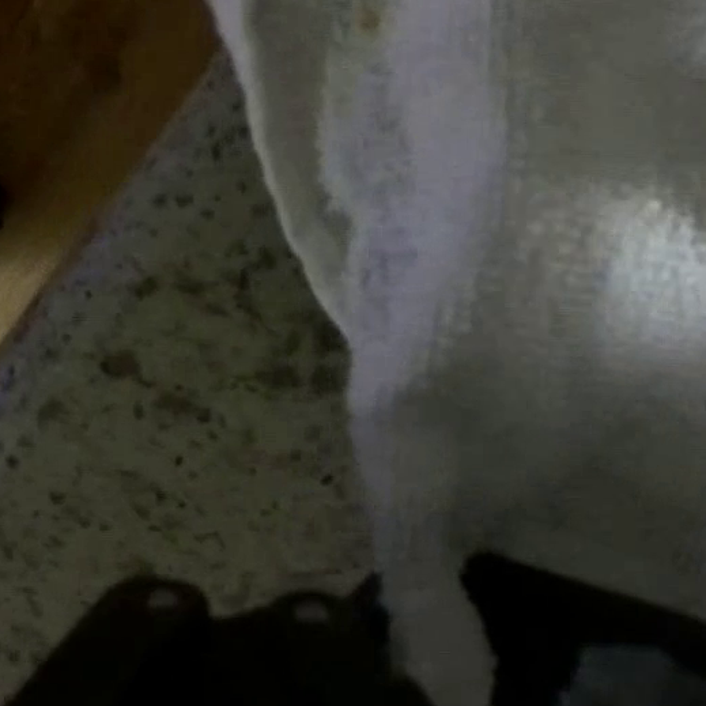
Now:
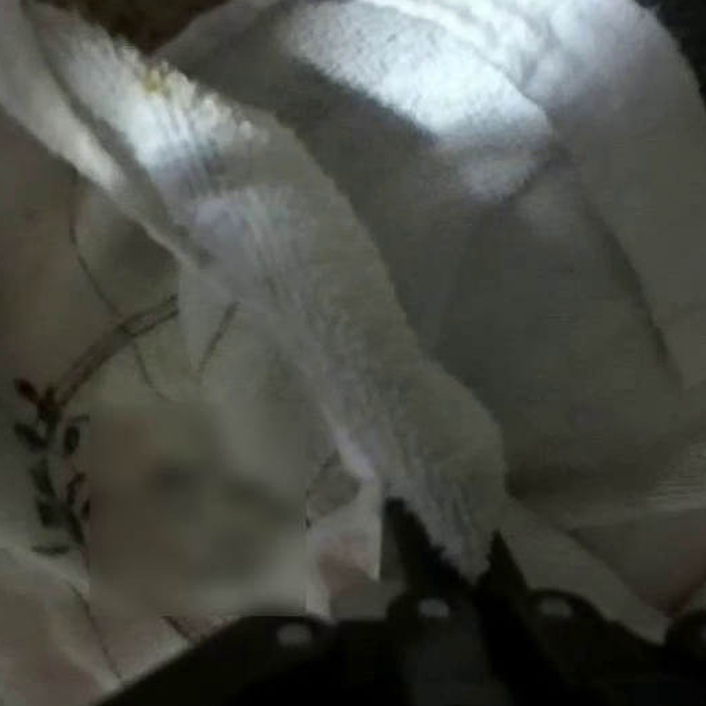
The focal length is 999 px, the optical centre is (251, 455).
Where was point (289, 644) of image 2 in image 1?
on the gripper
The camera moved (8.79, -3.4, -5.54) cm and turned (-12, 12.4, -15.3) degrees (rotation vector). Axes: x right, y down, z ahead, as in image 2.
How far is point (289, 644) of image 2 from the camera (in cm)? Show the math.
In image 1: it moves with the camera, so can't triangulate
Depth by eye ≈ 11.7 cm
